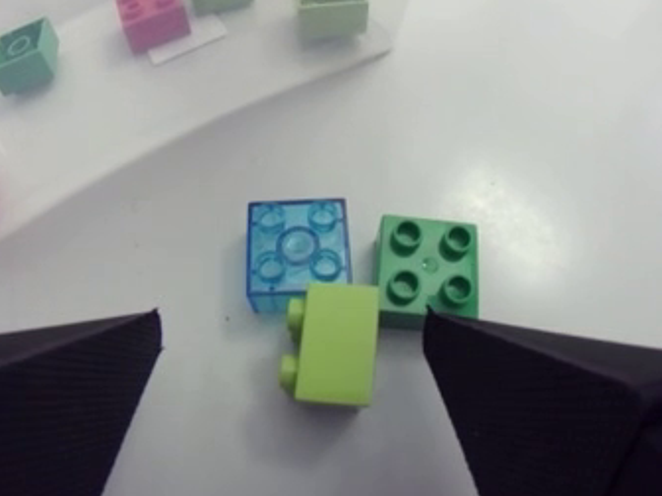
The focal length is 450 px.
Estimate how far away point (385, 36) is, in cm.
18.6
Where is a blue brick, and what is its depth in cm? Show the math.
Pixel: (298, 229)
Opposite edges: (247, 255), (349, 255)
Size in the image = 349 - 247 = 102 px
Actual size ≈ 3.1 cm
Depth = focal length × actual size / size in the image = 450 × 3.1 / 102 = 13.7 cm
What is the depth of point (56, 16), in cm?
10.1
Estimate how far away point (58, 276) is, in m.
0.154
